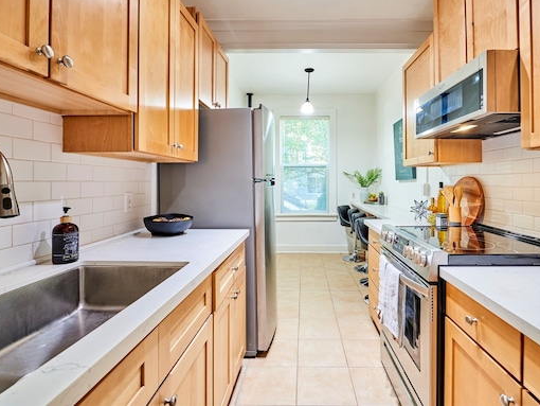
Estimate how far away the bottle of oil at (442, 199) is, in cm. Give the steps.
Edges: (441, 181), (441, 213)
Real size: about 24.4 cm
Apparent size = 213 - 181 = 32 px
Focal length: about 310 px
Depth = focal length * real size / apparent size = 310 * 24.4 / 32 = 236.4 cm
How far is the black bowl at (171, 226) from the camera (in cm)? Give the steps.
Edges: (143, 223), (192, 223)
Real size: about 29.2 cm
Apparent size = 192 - 143 = 49 px
Depth = focal length * real size / apparent size = 310 * 29.2 / 49 = 184.7 cm
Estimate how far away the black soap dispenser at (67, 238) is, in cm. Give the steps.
Edges: (65, 206), (65, 263)
Real size: about 23.6 cm
Apparent size = 263 - 206 = 57 px
Depth = focal length * real size / apparent size = 310 * 23.6 / 57 = 128.4 cm
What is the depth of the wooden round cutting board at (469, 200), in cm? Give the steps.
Edges: (463, 176), (474, 223)
Real size: about 34.1 cm
Apparent size = sqrt((474 - 463)^2 + (223 - 176)^2) = 48 px
Depth = focal length * real size / apparent size = 310 * 34.1 / 48 = 220.2 cm
